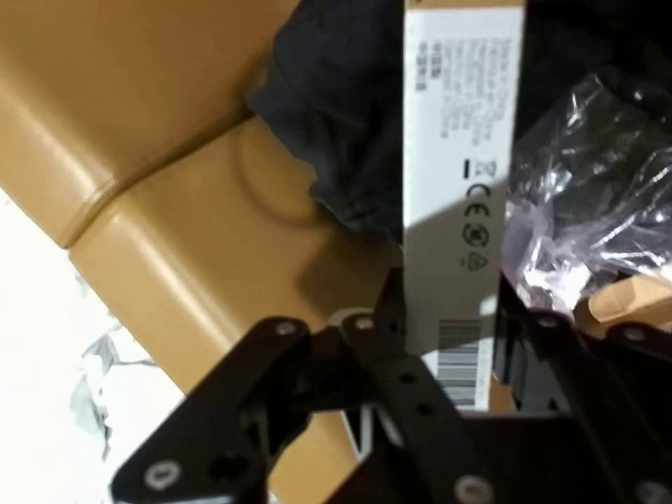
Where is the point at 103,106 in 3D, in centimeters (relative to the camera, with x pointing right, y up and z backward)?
(-20.9, 13.1, -46.8)

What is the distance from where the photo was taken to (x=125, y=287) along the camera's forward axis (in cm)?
50.3

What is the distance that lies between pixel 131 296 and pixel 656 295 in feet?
1.572

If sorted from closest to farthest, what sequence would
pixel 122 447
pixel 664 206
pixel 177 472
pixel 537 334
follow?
pixel 177 472 → pixel 537 334 → pixel 664 206 → pixel 122 447

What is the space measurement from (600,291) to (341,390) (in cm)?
43.7

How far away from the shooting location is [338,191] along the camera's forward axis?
1.517 ft

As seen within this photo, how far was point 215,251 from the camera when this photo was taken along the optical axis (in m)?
0.477

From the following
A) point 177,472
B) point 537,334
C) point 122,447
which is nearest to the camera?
point 177,472

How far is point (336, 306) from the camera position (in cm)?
50.1

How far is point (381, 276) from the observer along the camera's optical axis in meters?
0.527

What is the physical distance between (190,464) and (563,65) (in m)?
0.412

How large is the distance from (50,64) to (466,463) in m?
0.505

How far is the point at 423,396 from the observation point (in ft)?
0.302

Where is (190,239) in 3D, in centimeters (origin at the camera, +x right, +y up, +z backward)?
(-13.2, 1.1, -47.1)

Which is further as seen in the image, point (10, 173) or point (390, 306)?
point (10, 173)

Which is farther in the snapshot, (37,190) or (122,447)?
(122,447)

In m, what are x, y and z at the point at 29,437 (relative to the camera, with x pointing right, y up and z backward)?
(-0.636, -0.386, -1.088)

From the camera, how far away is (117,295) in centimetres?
51.5

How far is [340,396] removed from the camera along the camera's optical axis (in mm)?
120

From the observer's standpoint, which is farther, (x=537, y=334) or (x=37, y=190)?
(x=37, y=190)

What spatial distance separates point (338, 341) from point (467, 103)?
0.209ft

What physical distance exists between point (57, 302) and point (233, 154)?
1.705ft

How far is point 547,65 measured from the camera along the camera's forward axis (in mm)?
400
